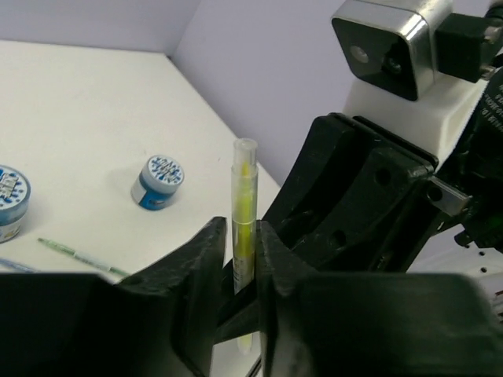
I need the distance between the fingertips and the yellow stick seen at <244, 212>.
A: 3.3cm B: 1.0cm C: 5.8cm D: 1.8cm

A

